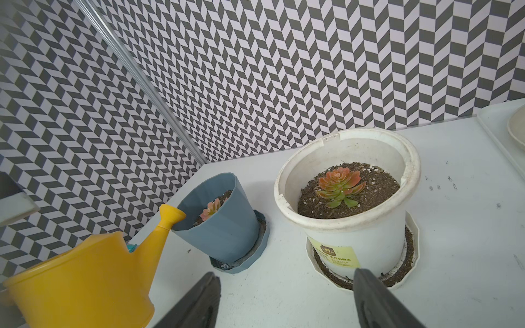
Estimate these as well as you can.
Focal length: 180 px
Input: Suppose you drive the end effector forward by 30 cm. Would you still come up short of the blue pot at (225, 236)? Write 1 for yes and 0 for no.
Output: 0
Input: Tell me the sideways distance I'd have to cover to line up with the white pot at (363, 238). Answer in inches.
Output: Right: 3.4 in
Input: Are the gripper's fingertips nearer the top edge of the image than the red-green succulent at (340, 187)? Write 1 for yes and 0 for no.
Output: 0
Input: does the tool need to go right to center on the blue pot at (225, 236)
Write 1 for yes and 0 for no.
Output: 0
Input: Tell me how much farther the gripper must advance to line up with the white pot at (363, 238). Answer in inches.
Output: 2.8 in
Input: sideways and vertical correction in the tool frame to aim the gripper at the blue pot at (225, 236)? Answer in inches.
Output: Left: 3.2 in / down: 5.3 in
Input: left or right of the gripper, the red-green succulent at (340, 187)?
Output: Right
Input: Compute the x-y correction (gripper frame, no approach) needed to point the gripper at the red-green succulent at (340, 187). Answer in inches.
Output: Right: 3.3 in / down: 1.5 in
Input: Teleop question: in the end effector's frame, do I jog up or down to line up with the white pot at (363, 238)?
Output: Down
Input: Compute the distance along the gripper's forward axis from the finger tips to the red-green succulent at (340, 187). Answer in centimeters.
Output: 14.4 cm
